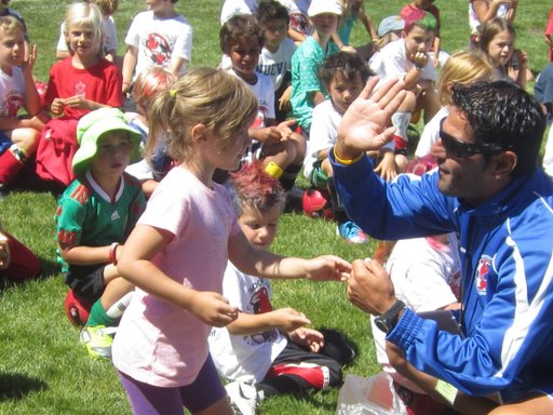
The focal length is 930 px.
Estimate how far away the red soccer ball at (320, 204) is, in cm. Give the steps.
Edges: (302, 210), (333, 210)
True span ≈ 24.6 cm
Span in the image = 333 - 302 = 31 px
Distance from the camera = focal length · true span / span in the image = 930 · 24.6 / 31 = 738.0 cm
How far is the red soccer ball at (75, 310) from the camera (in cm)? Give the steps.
Edges: (73, 291), (73, 325)
True span ≈ 19.2 cm
Span in the image = 325 - 291 = 34 px
Distance from the camera = focal length · true span / span in the image = 930 · 19.2 / 34 = 525.2 cm
